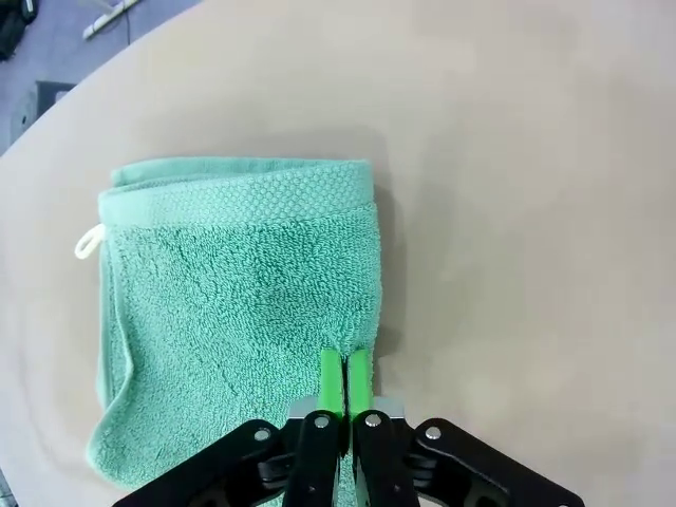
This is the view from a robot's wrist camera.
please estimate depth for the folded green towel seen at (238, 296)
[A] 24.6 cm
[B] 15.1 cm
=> [B]
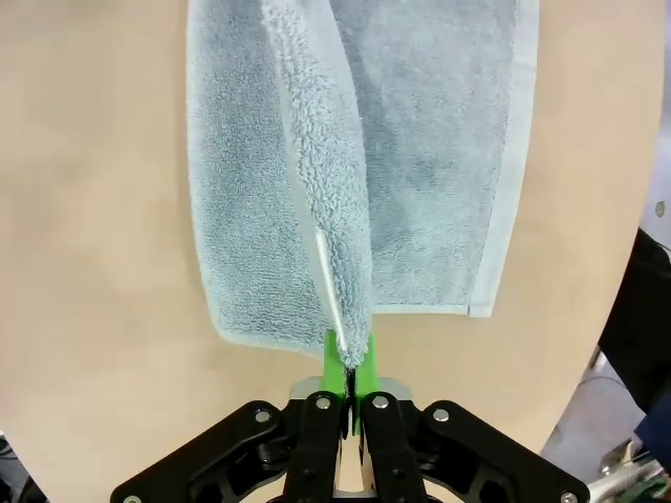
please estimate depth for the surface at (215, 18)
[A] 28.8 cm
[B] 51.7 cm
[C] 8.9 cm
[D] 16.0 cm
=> [D]
